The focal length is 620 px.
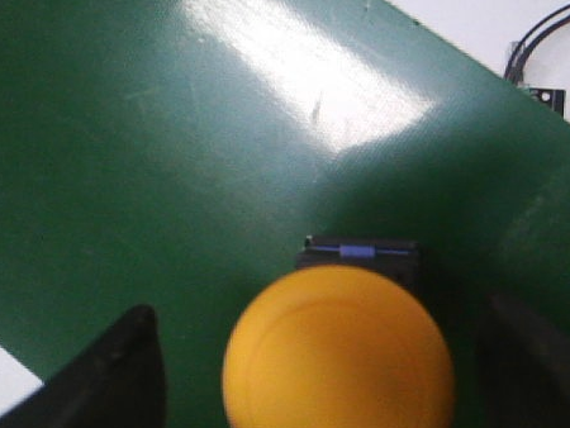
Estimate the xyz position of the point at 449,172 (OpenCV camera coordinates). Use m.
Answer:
(0.045, -0.011, 0.168)

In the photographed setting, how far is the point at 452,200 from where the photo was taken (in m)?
0.17

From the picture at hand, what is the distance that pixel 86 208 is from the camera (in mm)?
188

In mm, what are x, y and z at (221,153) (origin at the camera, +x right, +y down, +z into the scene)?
(-18, -17, 180)

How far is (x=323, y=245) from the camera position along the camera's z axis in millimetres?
166

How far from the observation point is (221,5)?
0.18 meters

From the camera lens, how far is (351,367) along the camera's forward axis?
10.3cm

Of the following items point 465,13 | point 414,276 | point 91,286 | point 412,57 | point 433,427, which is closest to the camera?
point 433,427

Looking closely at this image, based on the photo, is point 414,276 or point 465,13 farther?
point 465,13

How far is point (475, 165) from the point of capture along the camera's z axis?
6.55 inches

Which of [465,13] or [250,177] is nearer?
[250,177]

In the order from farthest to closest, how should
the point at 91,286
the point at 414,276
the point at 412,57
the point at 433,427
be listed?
1. the point at 91,286
2. the point at 412,57
3. the point at 414,276
4. the point at 433,427

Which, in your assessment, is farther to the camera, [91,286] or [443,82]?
[91,286]

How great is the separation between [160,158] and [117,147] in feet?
0.04

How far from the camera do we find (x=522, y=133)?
163mm

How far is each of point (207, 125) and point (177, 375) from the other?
0.07m

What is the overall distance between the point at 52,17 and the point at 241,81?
0.200ft

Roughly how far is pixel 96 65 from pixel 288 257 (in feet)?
0.26

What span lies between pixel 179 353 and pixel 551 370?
0.12m

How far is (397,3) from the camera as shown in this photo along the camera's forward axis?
235mm

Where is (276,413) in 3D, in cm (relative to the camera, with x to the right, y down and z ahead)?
(-0.1, 3.3, 10.5)

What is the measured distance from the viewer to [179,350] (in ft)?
0.61

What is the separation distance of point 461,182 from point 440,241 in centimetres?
1.7
